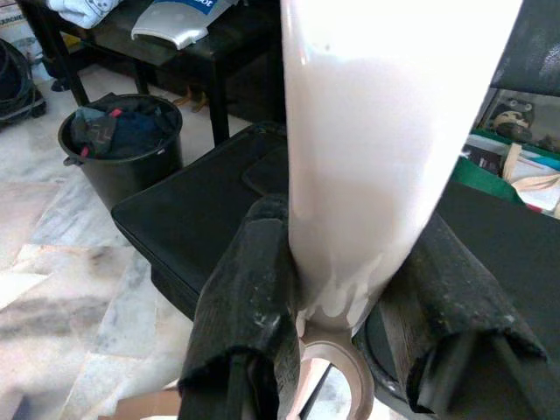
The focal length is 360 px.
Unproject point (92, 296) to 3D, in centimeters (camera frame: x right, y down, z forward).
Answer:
(-47.5, 22.6, 88.0)

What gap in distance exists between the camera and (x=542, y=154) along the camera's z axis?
912mm

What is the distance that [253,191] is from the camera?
80.6cm

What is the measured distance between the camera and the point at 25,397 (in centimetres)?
72.9

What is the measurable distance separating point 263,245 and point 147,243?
2.216 feet

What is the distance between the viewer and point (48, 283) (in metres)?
0.90

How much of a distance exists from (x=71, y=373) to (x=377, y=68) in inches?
36.52

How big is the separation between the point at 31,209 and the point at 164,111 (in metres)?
0.52

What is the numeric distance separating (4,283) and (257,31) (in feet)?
2.94

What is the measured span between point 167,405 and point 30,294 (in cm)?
47.0

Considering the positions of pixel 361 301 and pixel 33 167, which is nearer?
pixel 361 301

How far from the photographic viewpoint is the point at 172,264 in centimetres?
65.2

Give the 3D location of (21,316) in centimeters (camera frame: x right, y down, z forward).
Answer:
(-62.4, 26.4, 84.1)

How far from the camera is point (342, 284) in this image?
0.07m

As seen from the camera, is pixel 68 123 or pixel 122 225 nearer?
pixel 122 225

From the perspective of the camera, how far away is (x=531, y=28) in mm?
411

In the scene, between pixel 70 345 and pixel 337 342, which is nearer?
pixel 337 342

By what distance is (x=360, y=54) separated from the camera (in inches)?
2.38

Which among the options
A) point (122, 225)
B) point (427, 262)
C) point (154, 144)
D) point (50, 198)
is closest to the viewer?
point (427, 262)

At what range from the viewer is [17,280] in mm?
902

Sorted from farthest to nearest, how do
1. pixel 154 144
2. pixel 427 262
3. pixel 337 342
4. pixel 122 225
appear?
pixel 154 144
pixel 122 225
pixel 337 342
pixel 427 262

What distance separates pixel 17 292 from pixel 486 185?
3.869ft

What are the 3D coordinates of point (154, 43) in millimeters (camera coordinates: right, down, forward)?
(-280, -357, 772)
